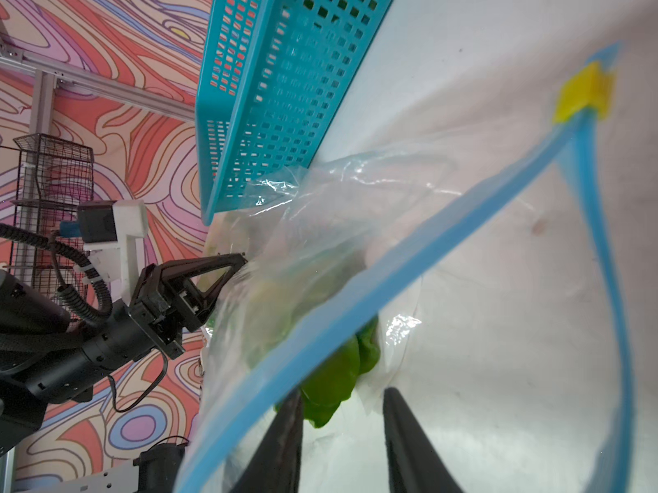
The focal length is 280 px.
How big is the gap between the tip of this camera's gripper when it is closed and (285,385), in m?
0.021

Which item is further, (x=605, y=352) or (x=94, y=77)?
(x=94, y=77)

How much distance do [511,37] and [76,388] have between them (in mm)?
440

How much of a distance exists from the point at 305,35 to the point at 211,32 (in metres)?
0.256

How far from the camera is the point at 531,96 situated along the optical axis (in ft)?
0.452

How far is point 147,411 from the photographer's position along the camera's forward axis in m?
0.727

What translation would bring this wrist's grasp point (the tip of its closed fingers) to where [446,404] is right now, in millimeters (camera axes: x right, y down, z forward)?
(70, 44, 78)

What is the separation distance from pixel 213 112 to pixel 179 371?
2.134 ft

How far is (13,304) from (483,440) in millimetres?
354

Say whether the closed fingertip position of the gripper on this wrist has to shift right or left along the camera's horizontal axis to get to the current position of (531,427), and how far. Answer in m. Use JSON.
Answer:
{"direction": "right", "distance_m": 0.097}

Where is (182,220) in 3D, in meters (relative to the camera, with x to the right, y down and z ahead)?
(-0.417, -0.069, 0.813)

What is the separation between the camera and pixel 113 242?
263 millimetres

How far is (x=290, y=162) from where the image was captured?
0.316 m

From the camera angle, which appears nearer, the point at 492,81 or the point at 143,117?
the point at 492,81

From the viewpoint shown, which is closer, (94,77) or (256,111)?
(256,111)

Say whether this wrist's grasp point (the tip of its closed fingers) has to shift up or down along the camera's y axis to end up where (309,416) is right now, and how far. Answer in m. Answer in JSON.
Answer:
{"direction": "down", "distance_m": 0.059}

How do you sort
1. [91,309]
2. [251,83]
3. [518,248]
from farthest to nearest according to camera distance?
[91,309]
[251,83]
[518,248]

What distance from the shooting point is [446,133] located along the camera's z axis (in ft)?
0.590

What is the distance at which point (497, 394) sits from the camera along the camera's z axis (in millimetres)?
148

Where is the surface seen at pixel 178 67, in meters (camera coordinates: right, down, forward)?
(-0.354, -0.395, 0.670)

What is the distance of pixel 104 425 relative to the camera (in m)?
0.670

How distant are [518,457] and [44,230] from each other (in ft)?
2.929

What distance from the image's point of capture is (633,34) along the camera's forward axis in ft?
0.355

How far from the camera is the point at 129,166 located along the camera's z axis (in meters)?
0.752

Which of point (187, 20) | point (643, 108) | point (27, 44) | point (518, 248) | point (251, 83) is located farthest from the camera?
point (27, 44)

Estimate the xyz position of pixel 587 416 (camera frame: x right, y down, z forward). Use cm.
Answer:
(11.4, 7.0, 11.7)

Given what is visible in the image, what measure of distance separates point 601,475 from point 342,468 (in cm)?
20.7
